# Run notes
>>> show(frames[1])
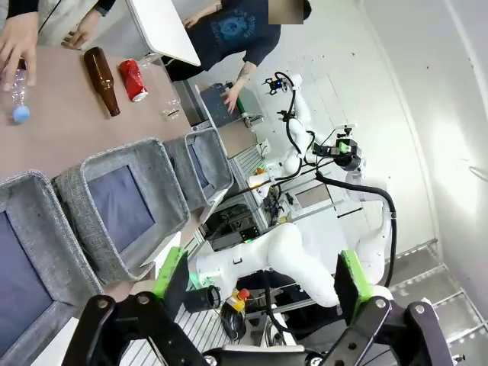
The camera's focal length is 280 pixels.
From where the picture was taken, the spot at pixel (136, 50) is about 1000 mm away.
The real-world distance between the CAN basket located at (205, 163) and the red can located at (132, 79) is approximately 422 mm.
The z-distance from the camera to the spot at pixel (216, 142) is 1005 mm.
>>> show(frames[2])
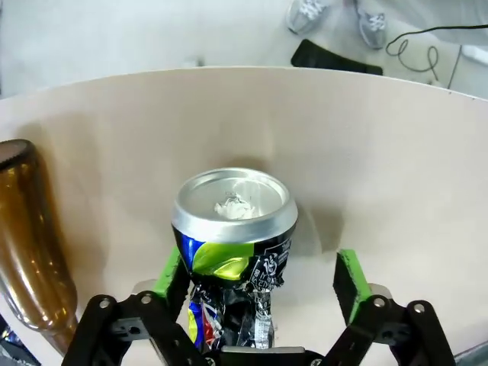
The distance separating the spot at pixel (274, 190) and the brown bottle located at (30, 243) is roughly 133 mm.
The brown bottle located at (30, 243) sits 118 mm from the camera.
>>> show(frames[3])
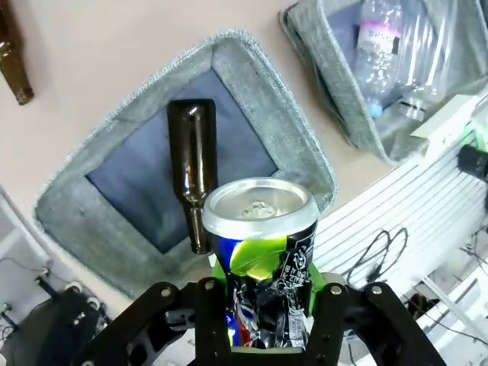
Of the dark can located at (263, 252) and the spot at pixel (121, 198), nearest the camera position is the dark can located at (263, 252).
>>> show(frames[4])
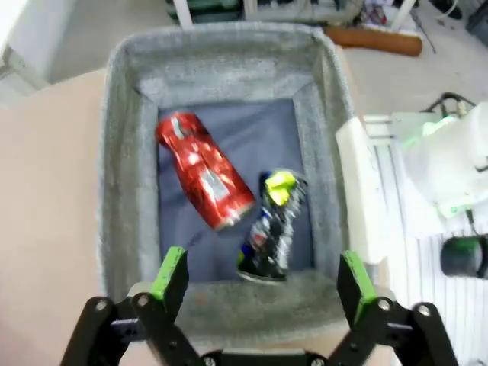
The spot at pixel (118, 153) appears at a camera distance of 244 mm.
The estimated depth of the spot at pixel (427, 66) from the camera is 1268 mm.
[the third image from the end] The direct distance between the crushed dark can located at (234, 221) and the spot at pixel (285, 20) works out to 1003 mm.
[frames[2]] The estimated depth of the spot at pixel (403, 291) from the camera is 173 mm.
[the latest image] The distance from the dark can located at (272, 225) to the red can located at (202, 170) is 81 mm.
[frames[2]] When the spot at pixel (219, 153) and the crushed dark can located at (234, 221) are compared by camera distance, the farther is the spot at pixel (219, 153).
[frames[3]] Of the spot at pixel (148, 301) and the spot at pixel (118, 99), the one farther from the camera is the spot at pixel (118, 99).
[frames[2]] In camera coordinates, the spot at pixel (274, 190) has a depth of 114 mm.
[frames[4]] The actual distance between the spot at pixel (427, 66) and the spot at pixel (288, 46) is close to 1545 mm.
